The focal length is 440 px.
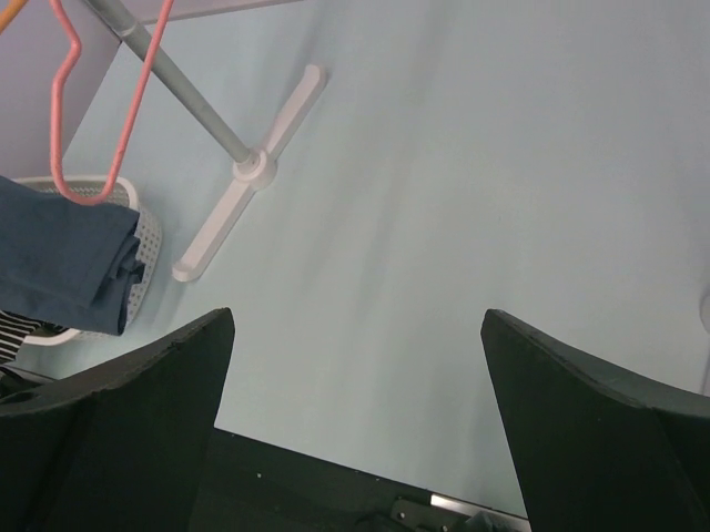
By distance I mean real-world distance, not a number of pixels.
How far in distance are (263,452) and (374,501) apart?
0.440 feet

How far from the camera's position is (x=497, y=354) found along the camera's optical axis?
134 millimetres

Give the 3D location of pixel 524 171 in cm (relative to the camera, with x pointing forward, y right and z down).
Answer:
(50.0, 19.0, -11.3)

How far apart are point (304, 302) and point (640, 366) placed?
355 mm

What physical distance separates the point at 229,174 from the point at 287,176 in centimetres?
10.1

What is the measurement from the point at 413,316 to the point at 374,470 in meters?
0.163

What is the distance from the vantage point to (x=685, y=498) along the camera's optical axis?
0.060 metres

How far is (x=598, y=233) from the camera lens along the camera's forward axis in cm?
44.8

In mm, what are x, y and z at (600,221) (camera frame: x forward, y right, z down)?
(453, 253, -50)

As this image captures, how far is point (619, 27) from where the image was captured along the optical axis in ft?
1.743

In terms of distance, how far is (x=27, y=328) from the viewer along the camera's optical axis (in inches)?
21.40

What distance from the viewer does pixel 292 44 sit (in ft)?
2.345

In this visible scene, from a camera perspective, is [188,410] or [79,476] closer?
[79,476]

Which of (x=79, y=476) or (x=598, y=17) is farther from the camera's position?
(x=598, y=17)

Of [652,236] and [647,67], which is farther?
[647,67]

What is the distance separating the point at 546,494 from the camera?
0.325 feet

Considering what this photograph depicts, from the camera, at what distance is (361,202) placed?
55.6cm
